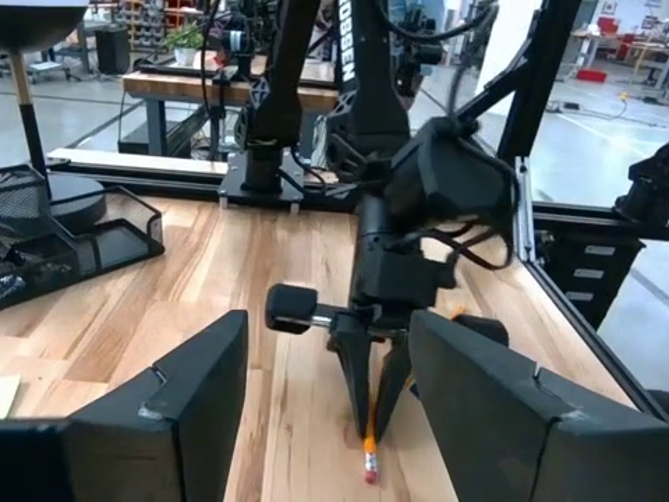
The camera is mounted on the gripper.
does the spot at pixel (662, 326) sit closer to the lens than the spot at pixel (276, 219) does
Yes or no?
no
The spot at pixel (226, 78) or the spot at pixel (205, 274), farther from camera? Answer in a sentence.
Of the spot at pixel (226, 78) and the spot at pixel (205, 274), the camera is farther from the spot at pixel (226, 78).
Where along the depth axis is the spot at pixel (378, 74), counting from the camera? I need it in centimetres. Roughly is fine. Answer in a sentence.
The spot at pixel (378, 74) has a depth from the camera of 38 cm.
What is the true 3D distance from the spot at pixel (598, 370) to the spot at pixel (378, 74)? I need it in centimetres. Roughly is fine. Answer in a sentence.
Measured point to point, the spot at pixel (598, 370) and the spot at pixel (378, 74) are 35 cm apart.
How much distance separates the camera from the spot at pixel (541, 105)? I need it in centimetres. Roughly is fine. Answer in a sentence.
The picture puts the spot at pixel (541, 105) at a depth of 64 cm.
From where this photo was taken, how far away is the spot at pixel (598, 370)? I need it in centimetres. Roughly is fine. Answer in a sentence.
From where the picture was taken, the spot at pixel (598, 370) is about 45 cm away.
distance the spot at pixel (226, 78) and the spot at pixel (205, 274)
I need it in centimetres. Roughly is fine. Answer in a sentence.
The spot at pixel (226, 78) and the spot at pixel (205, 274) are 134 cm apart.
